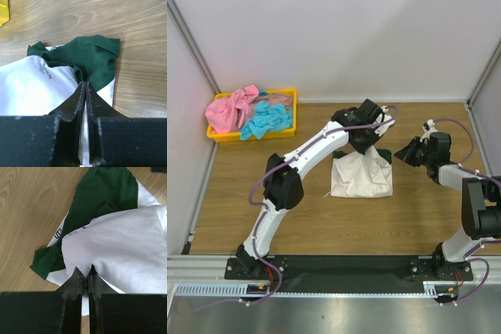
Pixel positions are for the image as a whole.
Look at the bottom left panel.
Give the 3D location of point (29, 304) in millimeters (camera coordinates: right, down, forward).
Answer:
(-13, 13, 33)

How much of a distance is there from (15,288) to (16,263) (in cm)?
6.6

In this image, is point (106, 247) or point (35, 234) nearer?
point (106, 247)

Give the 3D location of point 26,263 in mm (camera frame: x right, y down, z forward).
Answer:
(-120, 27, 288)

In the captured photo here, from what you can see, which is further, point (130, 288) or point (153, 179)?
point (153, 179)

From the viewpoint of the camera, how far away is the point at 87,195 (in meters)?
0.219

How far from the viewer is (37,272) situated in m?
0.269

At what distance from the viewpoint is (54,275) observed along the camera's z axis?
0.275 meters

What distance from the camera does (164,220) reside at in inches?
7.77

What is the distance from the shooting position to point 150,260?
0.144 metres

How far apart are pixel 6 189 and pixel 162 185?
0.260 m

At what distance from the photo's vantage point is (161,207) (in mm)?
175

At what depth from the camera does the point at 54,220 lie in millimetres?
249

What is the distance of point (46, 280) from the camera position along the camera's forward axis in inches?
11.72

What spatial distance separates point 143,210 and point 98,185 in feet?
0.283

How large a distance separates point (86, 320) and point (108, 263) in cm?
25.0

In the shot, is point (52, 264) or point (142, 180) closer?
point (142, 180)
